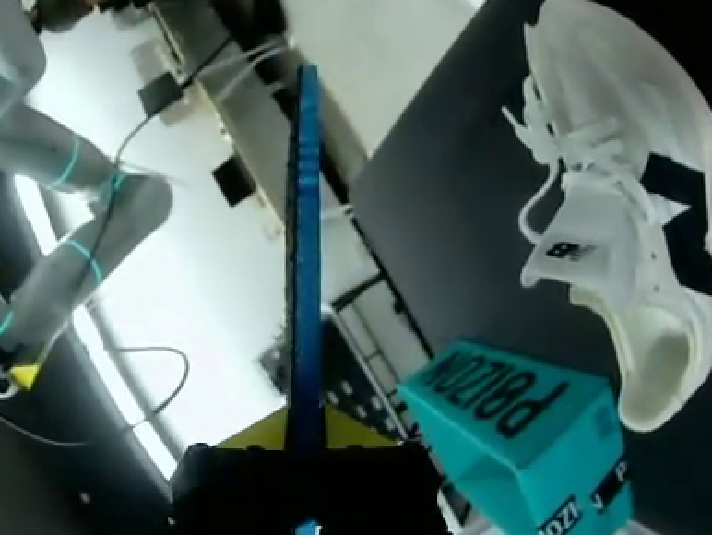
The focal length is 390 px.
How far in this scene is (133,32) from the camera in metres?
2.934

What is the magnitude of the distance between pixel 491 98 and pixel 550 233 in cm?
22.2

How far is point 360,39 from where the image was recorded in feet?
5.971

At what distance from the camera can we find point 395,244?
0.819 meters

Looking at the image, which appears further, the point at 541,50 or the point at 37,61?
the point at 37,61

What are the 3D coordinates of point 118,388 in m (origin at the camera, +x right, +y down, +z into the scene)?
(-1.787, 0.948, 2.484)

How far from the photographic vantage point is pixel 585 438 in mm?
362

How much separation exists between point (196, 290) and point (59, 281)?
2.751 meters

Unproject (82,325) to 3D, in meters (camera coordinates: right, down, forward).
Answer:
(-2.065, 0.460, 2.413)

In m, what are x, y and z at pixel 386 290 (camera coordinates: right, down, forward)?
(0.265, 0.199, 3.372)

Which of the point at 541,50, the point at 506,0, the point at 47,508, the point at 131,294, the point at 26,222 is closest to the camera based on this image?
the point at 541,50

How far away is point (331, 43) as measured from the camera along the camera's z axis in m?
2.101

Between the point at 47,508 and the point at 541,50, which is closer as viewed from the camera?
the point at 541,50

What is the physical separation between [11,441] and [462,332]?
3.024 metres

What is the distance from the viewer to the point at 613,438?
37.5cm

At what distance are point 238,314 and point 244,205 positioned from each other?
0.905 meters

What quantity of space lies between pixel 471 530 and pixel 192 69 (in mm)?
4588

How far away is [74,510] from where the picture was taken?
6.418ft

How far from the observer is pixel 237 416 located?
303.5 cm

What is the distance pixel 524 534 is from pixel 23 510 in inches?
112.30

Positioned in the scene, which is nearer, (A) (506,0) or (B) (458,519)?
(A) (506,0)

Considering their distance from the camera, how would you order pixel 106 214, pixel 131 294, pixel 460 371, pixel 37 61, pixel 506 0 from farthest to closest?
pixel 131 294 > pixel 460 371 > pixel 106 214 > pixel 37 61 > pixel 506 0

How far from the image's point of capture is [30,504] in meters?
1.560
